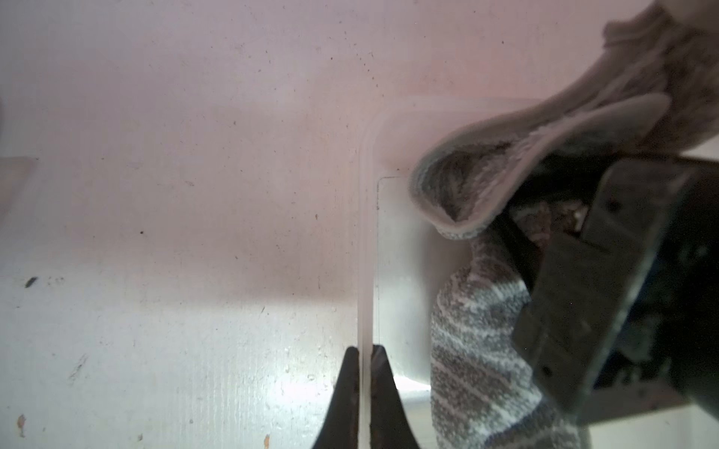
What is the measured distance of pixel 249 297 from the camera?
14.2 cm

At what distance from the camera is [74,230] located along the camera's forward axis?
130 mm

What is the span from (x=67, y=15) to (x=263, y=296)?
17.4 cm

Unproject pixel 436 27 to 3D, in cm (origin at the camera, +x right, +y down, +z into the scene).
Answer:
(4.8, -11.6, 16.0)

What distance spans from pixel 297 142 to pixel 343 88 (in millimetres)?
42

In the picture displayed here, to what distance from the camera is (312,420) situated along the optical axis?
0.15 m

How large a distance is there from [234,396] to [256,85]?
16.5cm

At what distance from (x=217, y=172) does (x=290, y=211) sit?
4.5cm

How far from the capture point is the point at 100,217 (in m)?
0.13

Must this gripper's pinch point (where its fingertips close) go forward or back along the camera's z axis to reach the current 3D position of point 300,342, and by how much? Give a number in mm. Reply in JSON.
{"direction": "forward", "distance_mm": 50}

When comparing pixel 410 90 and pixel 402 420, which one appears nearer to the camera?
pixel 402 420

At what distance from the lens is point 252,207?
0.14m

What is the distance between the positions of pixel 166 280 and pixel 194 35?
0.421 ft

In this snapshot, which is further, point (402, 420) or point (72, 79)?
point (72, 79)

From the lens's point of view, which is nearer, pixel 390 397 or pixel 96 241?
pixel 390 397

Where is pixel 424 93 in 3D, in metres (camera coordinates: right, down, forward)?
(0.040, -0.075, 0.158)

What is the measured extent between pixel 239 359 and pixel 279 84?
14.8 cm

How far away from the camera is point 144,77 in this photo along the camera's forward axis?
0.14 m

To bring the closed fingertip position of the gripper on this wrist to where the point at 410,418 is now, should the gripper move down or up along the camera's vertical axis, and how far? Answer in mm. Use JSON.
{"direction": "down", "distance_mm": 63}

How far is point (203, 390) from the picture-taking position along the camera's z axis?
138mm

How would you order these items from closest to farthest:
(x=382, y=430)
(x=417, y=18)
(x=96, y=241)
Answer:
(x=382, y=430) < (x=96, y=241) < (x=417, y=18)

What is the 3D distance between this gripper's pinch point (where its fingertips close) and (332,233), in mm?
71

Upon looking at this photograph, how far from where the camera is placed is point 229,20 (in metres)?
0.14

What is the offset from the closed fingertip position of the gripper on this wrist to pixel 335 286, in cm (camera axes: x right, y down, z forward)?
(-1.5, -1.4, 5.3)

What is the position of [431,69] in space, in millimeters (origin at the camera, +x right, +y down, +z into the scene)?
(45, -90, 159)

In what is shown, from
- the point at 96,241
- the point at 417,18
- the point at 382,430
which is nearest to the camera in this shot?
the point at 382,430

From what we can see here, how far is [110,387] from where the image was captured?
0.430 ft
